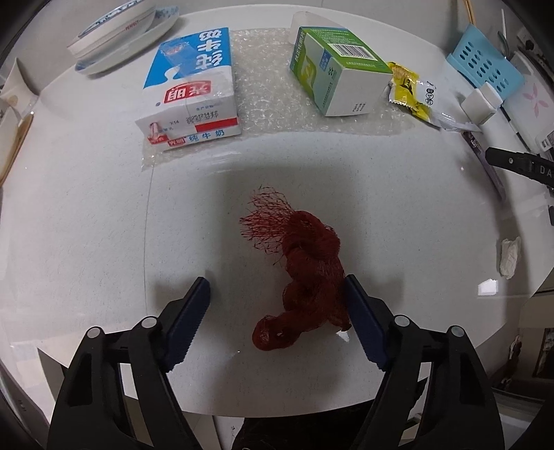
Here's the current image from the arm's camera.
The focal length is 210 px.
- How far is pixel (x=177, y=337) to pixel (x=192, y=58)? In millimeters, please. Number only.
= 171
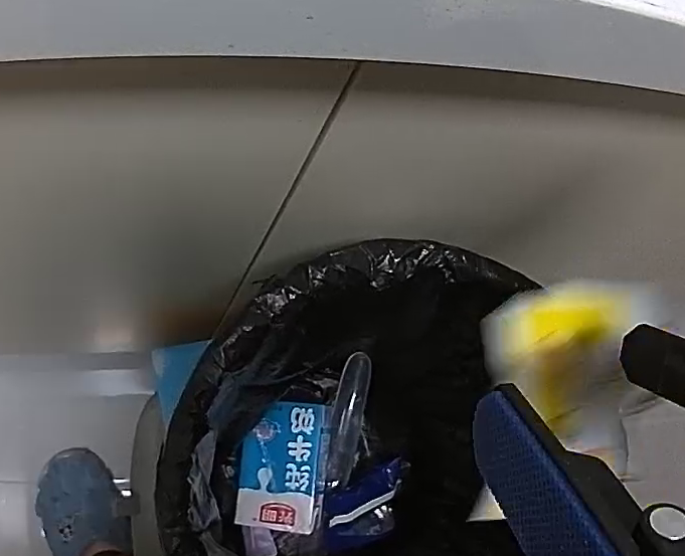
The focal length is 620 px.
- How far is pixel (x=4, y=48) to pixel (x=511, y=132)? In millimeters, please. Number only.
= 211
